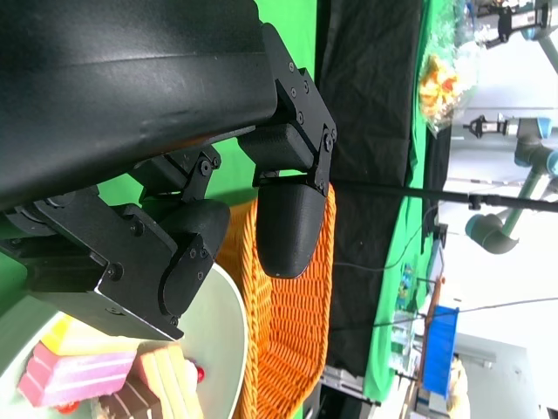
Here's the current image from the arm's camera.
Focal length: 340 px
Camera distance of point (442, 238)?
It's about 1.726 meters away.
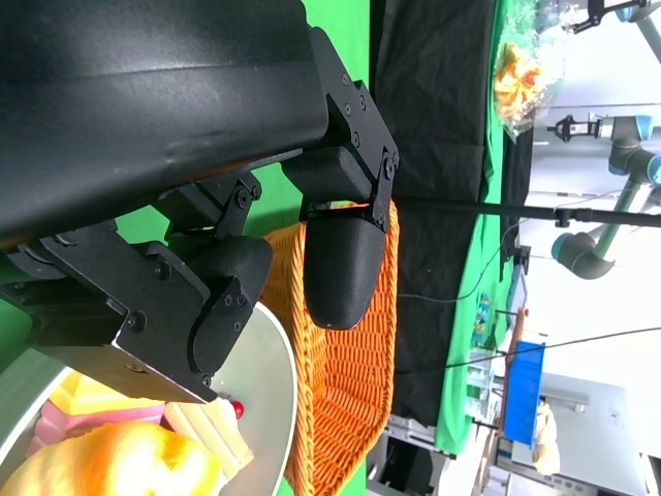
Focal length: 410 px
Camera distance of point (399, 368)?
It's about 1.081 meters away.
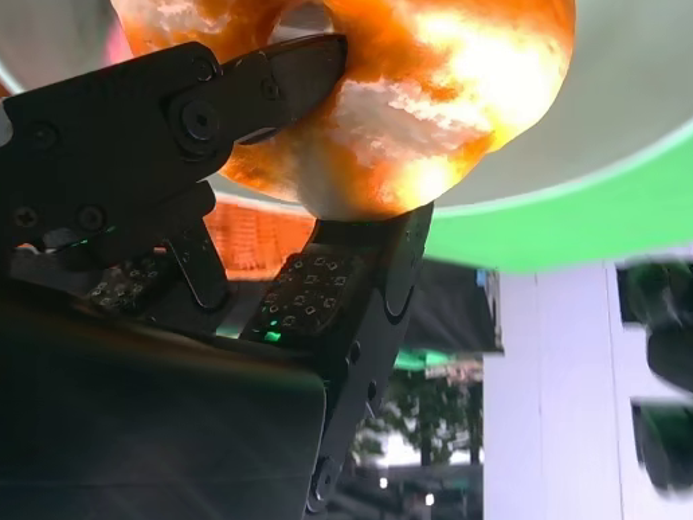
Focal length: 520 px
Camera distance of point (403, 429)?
It's about 4.277 meters away.
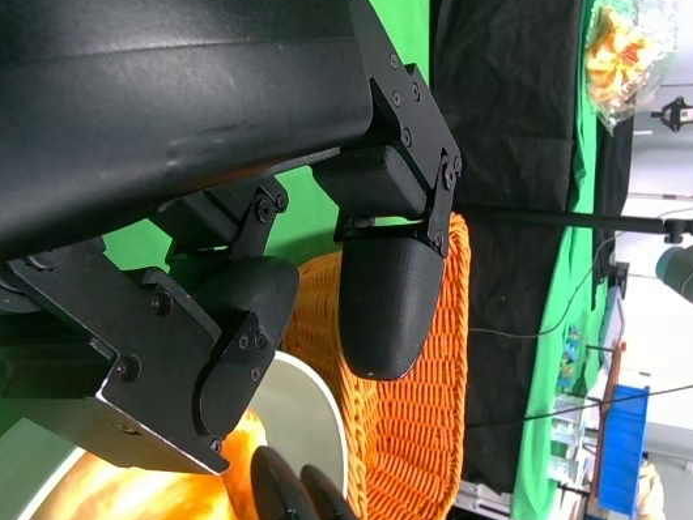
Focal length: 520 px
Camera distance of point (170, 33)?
It's about 0.071 meters away.
